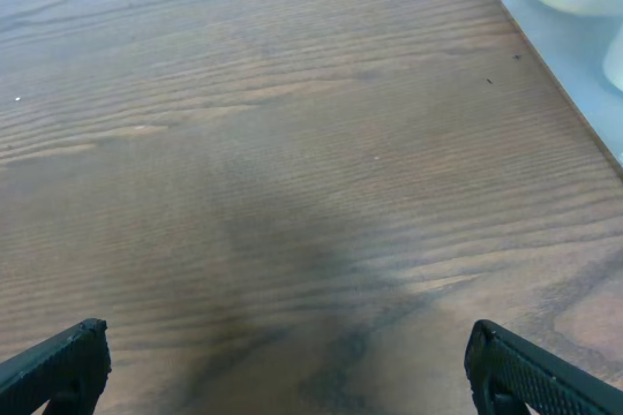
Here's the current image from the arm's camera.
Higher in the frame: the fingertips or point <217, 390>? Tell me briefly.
The fingertips are higher in the frame.
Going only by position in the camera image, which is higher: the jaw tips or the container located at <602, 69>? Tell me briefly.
In the camera image, the container located at <602, 69> appears higher than the jaw tips.
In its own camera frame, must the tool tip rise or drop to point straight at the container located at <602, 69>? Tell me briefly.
That's a move up.
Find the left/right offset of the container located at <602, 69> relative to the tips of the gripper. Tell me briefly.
I'd say 24.0 cm to the right.
